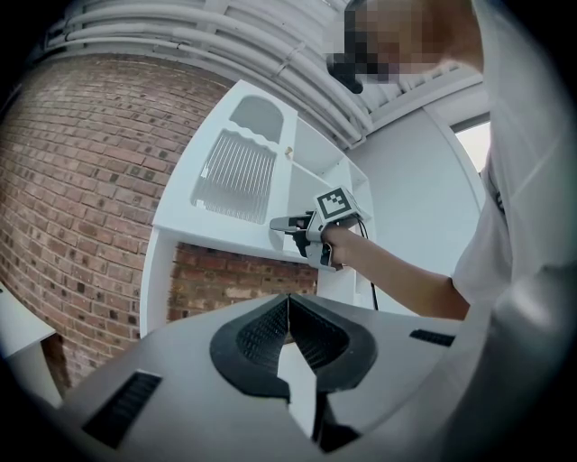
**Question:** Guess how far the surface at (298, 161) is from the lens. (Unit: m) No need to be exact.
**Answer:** The camera is 0.81 metres from the surface at (298, 161).

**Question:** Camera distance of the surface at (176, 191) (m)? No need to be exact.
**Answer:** I'd say 0.23 metres.

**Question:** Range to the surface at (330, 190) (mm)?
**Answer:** Depth: 252 millimetres.

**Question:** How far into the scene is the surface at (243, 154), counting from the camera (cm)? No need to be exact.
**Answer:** The depth is 34 centimetres.

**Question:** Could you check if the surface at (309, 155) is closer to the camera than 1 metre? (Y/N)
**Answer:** Y

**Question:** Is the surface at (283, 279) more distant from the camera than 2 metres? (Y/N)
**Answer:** N

